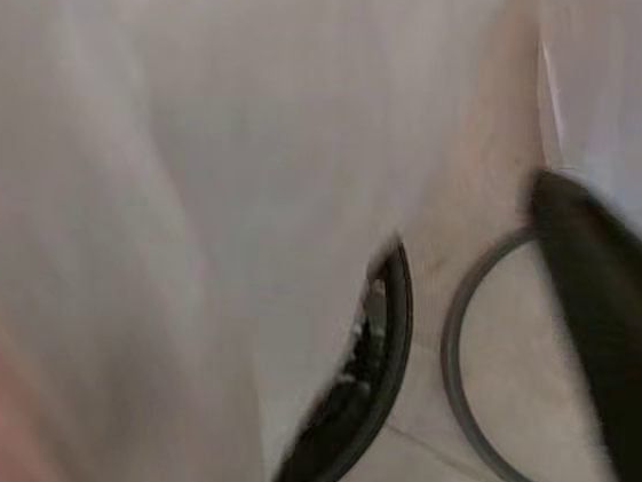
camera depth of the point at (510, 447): 0.644 meters.
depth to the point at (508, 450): 0.643 meters.
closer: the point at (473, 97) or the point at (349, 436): The point at (349, 436).
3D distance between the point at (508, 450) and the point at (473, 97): 0.312 meters.
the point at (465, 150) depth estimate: 0.690 meters.
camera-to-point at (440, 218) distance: 0.682 meters.
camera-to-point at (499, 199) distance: 0.681 meters.
